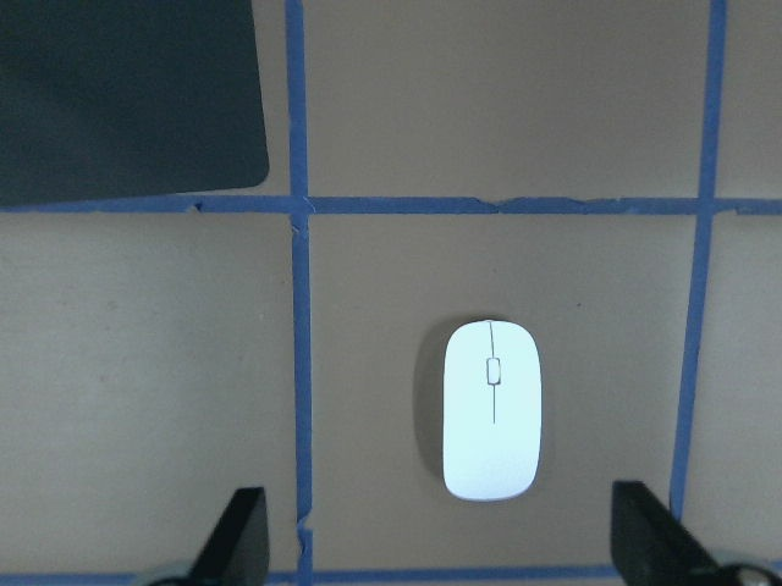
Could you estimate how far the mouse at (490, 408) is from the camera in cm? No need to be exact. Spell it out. Thirty-three centimetres
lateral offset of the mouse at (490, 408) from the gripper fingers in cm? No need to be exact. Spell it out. Right four centimetres
